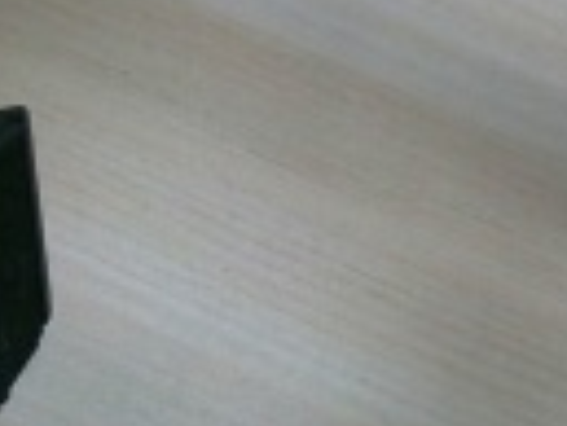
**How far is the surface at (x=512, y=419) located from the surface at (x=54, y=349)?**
~8.0 centimeters

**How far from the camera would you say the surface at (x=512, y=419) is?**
~16.3 centimeters

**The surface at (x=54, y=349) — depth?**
~17.8 centimeters

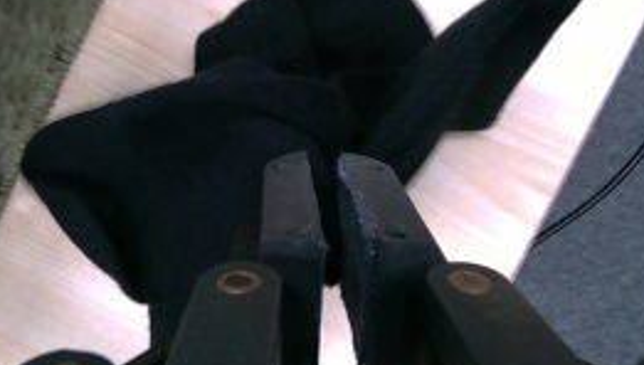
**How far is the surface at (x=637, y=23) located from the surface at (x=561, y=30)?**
~2.7 centimeters

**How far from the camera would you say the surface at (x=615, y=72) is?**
~20.2 centimeters

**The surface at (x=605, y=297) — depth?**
~91.4 centimeters

